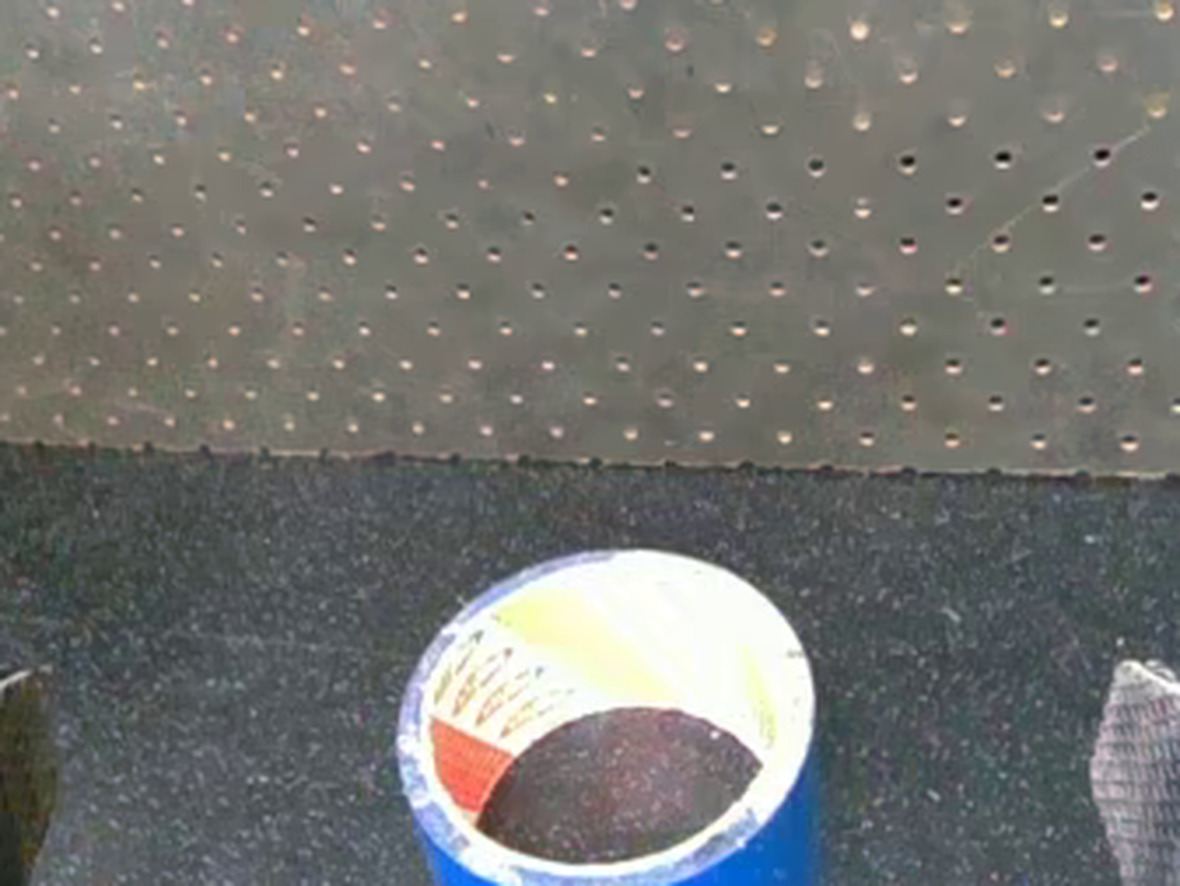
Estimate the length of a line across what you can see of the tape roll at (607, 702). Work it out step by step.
Real size: about 8.4 cm
Edges: (397, 751), (814, 751)
Size in pixels = 814 - 397 = 417 px
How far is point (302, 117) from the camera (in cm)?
37.5
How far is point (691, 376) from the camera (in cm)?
37.9
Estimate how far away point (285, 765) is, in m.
0.302
